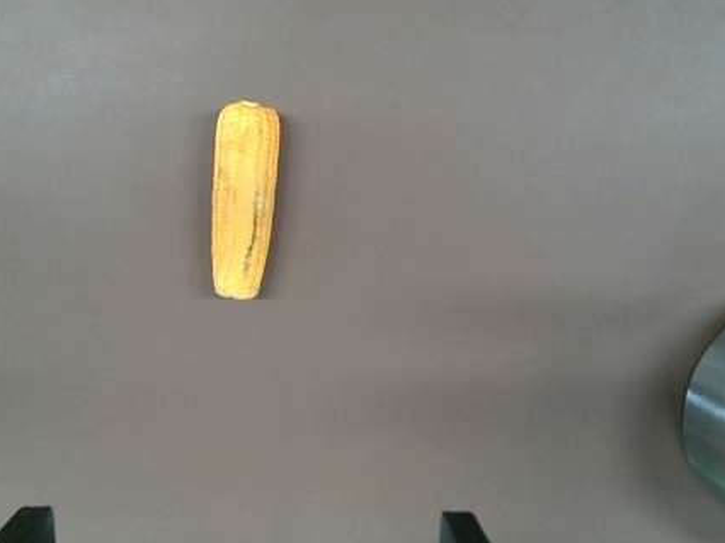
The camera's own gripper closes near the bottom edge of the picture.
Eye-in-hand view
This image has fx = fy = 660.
Give the up/down error between the gripper's forward axis and the corn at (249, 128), measured in the wrist camera view. (in cm) Answer in JSON. Use signs: + is up.
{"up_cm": 14.0}
Should the TCP slide left or right to align with the corn? Answer in JSON.
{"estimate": "left"}
Along the gripper's pointing direction, how far is the fingertip plane from the corn? (in cm) Answer in JSON.
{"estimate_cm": 34.9}
